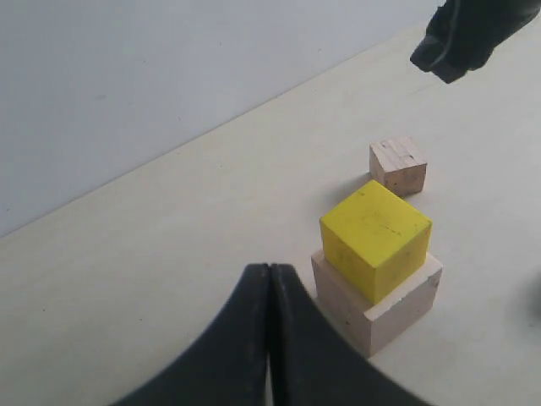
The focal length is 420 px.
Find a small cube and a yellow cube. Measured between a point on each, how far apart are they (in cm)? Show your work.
Small cube: pixel (397, 161), depth ≈ 47.2 cm
Yellow cube: pixel (374, 234), depth ≈ 30.9 cm
Gap in the image plane ≈ 9.2 cm
Depth gap = 47.2 - 30.9 = 16.3 cm
Total distance = sqrt(gap in the image plane^2 + depth gap^2) = sqrt(9.2^2 + 16.3^2) = 18.7 cm
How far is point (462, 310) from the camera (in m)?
0.398
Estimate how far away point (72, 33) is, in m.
0.454
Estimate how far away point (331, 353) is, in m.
0.074
